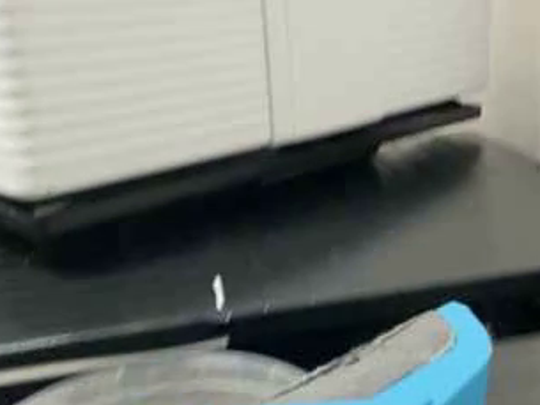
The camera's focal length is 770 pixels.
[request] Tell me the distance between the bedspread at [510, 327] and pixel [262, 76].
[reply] can't see any bedspread
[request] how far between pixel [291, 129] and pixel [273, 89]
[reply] approximately 2.4 cm
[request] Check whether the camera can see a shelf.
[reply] yes
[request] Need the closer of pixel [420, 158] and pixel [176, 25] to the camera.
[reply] pixel [176, 25]
